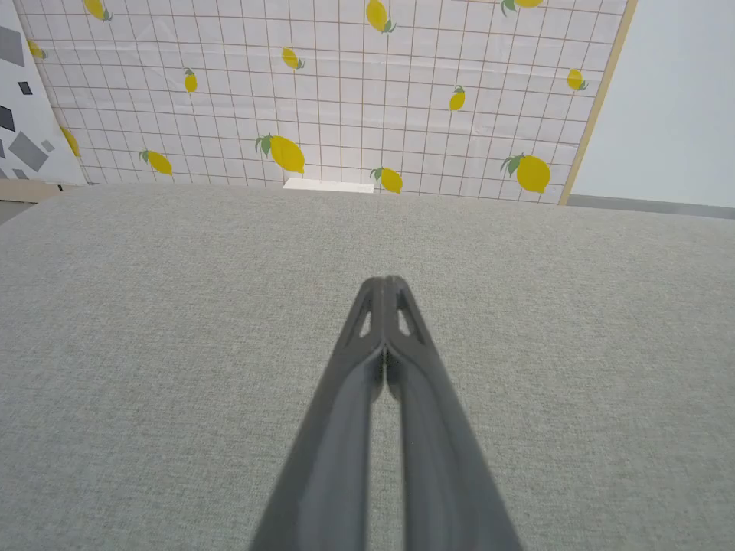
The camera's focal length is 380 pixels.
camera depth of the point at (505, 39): 66.6 centimetres
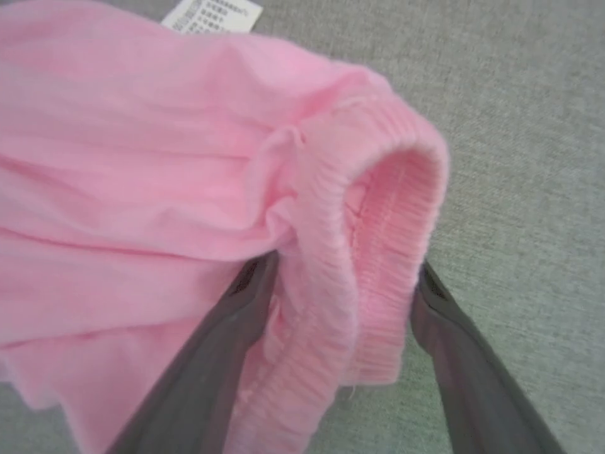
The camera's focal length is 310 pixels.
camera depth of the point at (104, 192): 10.9 centimetres
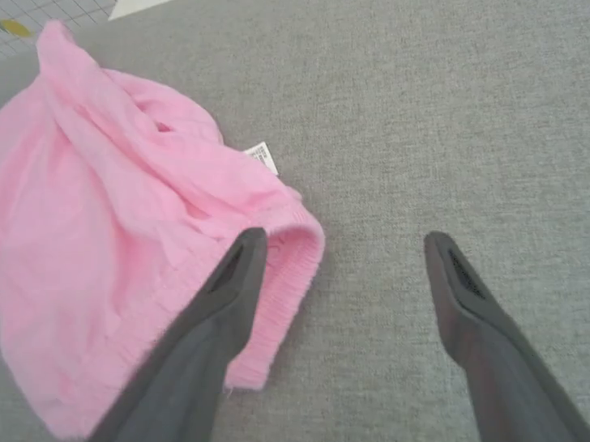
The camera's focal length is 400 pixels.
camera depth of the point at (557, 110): 16.7 centimetres
